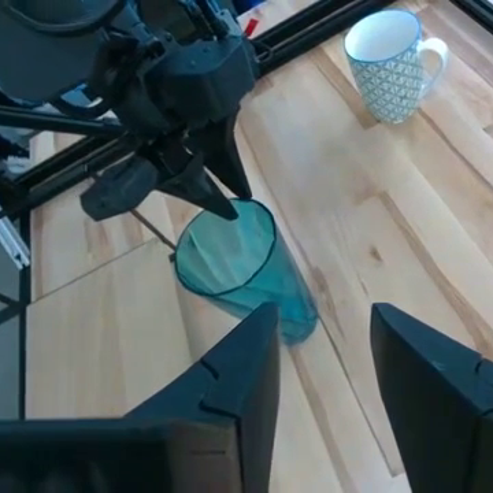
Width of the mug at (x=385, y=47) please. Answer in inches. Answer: 4.6 in or so.
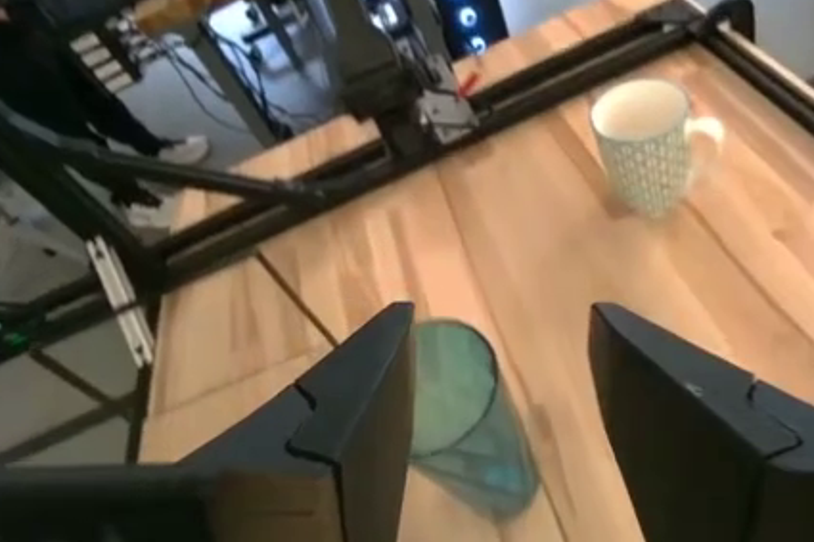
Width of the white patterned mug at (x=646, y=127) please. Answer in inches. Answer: 4.6 in or so.
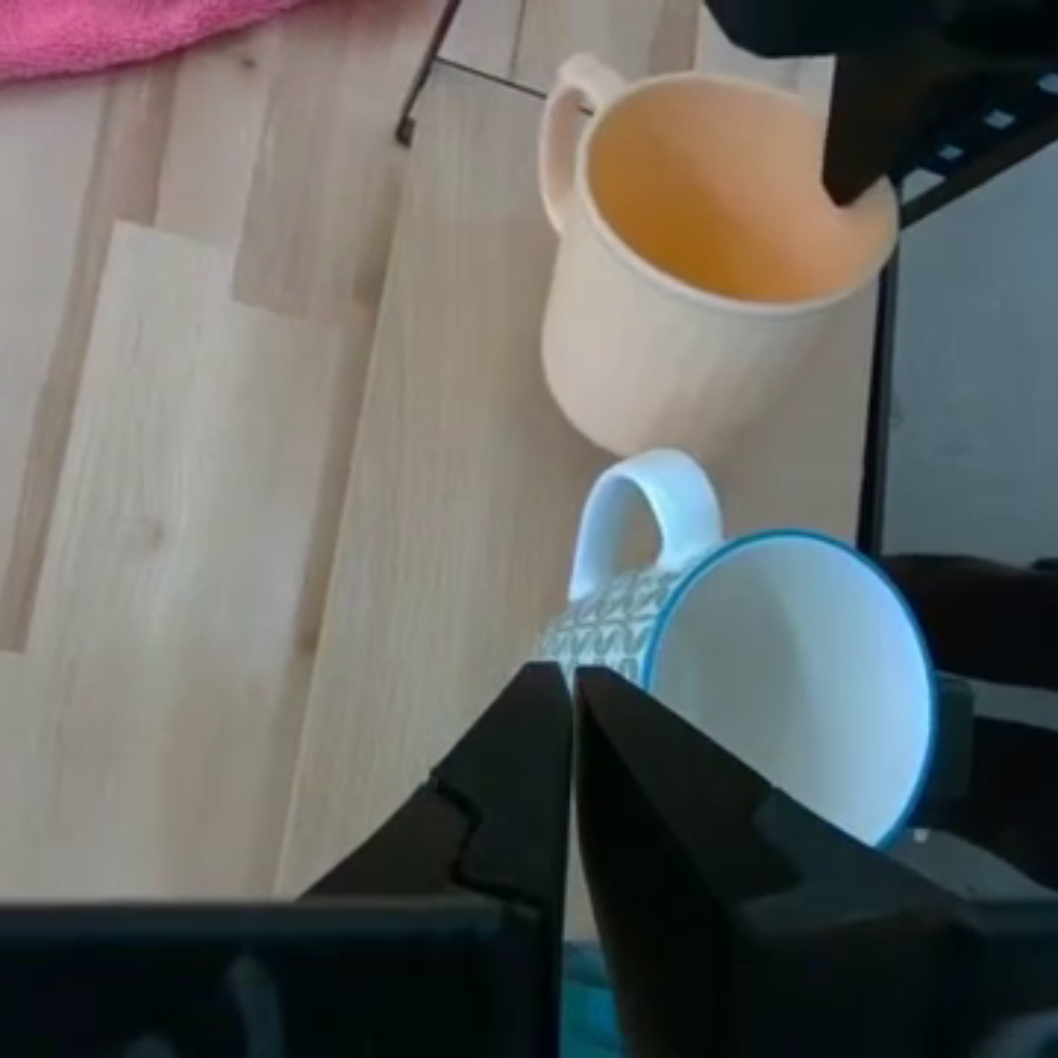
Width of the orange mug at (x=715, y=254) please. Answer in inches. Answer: 3.2 in or so.
